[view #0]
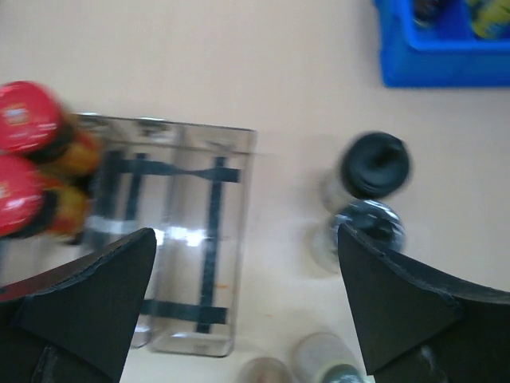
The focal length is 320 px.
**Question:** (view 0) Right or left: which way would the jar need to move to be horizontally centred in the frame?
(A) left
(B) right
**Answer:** (B)

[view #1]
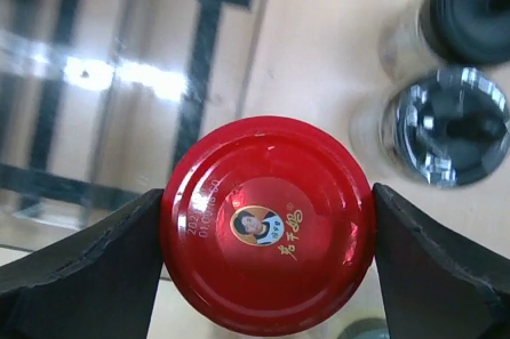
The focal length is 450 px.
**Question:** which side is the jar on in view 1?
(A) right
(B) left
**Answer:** (A)

